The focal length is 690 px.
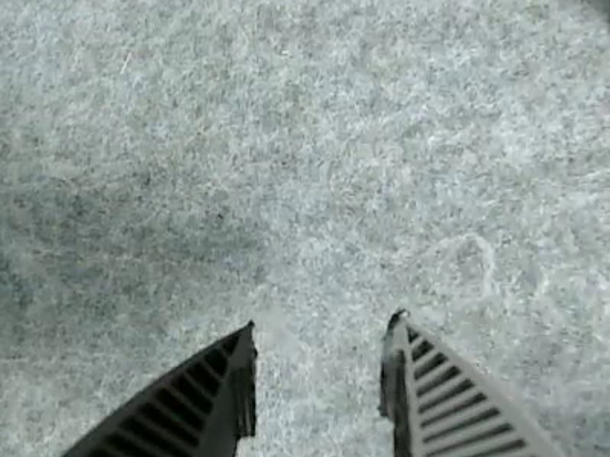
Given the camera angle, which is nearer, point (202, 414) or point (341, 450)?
point (202, 414)

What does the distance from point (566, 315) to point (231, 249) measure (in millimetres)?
82

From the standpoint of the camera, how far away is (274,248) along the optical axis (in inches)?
6.77

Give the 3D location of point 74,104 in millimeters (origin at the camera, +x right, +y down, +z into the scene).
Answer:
(-60, -32, 180)

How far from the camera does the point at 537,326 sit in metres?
0.165

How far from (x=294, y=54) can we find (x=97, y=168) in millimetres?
58

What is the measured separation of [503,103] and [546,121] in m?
0.011

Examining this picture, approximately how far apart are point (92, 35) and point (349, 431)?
4.72 inches

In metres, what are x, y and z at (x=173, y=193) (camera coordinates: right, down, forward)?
(-0.033, -0.009, 0.175)

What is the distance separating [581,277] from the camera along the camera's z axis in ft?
0.541

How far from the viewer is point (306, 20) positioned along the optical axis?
175mm

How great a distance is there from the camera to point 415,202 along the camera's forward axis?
0.169m

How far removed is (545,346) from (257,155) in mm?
83

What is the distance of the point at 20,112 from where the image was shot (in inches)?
7.12

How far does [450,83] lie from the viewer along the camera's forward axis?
17.0 centimetres

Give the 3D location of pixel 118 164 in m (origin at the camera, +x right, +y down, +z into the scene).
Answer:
(-0.048, -0.016, 0.177)

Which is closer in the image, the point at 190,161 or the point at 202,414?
the point at 202,414

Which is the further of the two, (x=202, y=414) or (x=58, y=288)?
(x=58, y=288)

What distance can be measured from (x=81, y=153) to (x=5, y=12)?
43 mm

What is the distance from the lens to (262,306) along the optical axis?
17.1 cm

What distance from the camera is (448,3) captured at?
0.562 feet
